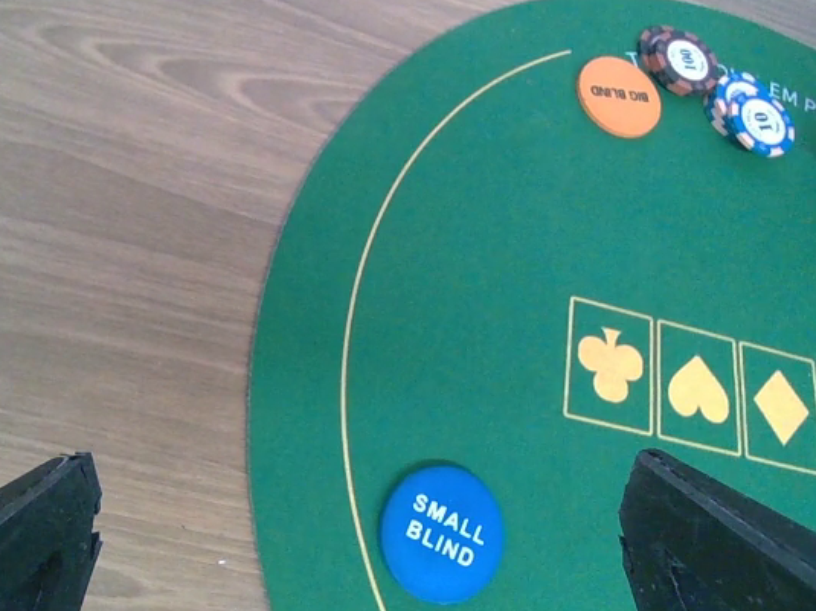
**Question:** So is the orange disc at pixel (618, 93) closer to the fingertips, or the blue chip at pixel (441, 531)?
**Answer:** blue chip

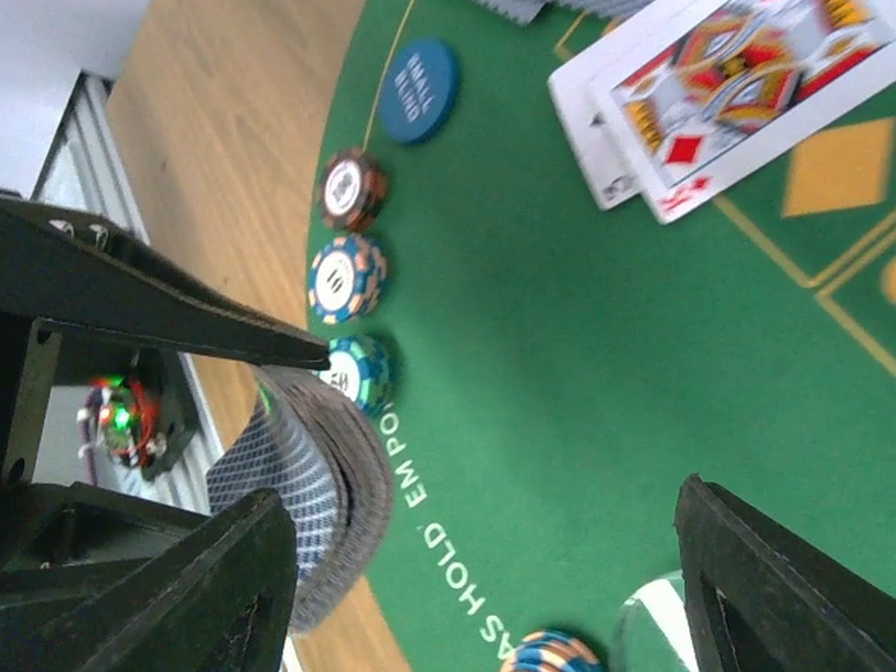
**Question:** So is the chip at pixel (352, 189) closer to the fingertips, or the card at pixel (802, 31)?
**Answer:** card

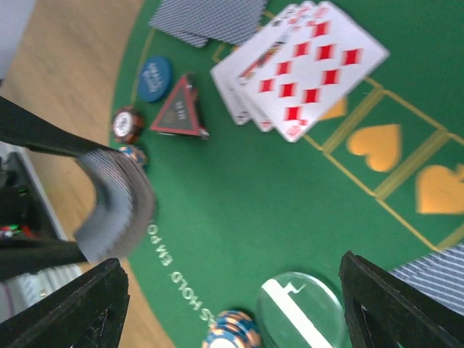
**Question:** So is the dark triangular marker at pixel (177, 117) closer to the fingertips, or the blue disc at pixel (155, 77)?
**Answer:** dark triangular marker

